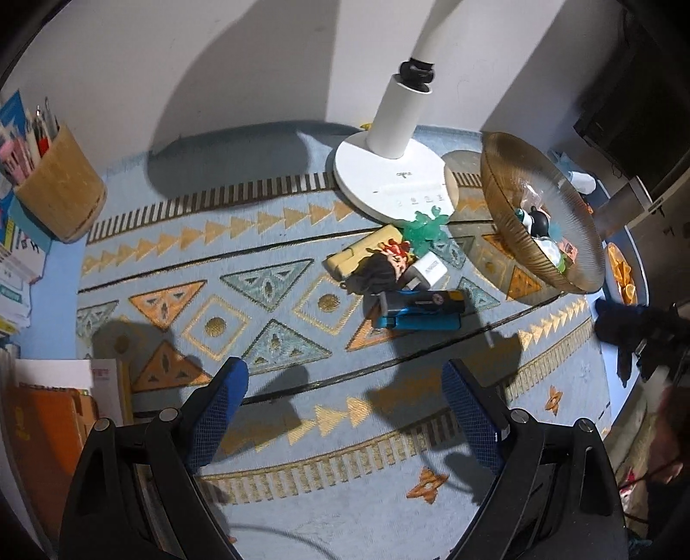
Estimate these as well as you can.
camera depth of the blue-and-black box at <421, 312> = 21.8 centimeters
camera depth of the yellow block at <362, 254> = 23.7 centimeters
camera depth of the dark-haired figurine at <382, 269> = 21.6 centimeters
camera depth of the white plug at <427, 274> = 22.5 centimeters
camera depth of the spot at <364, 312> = 23.0 centimeters
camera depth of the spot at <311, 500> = 16.1 centimeters
